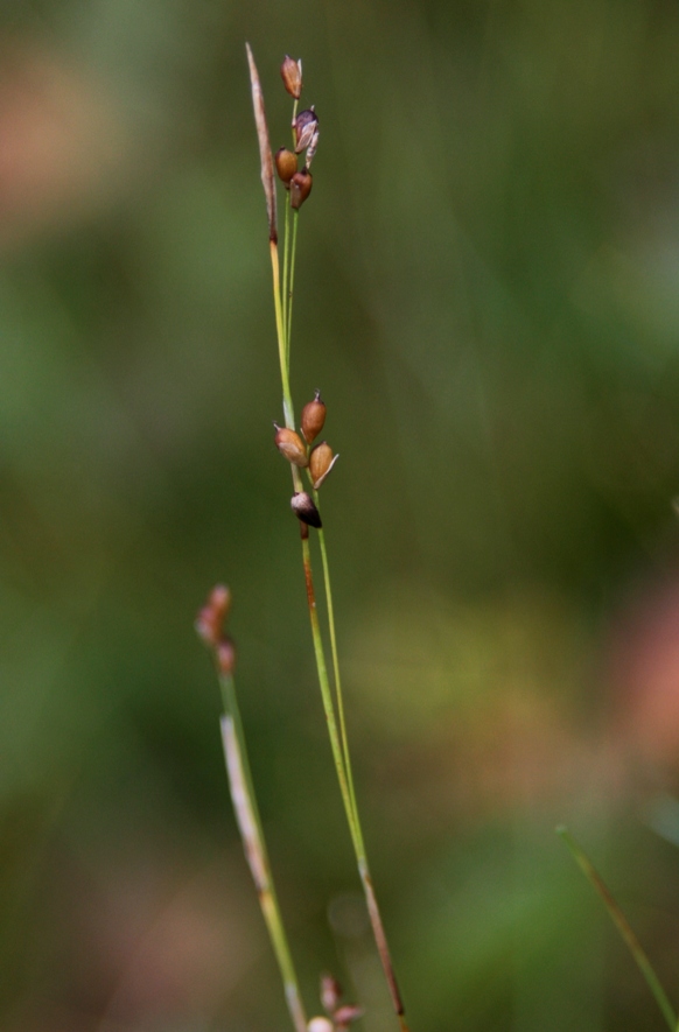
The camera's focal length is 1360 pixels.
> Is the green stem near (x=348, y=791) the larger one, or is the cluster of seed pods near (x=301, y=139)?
the green stem
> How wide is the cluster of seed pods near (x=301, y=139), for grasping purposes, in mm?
3 millimeters
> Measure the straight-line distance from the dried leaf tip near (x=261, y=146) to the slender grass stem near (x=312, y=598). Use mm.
34 millimeters
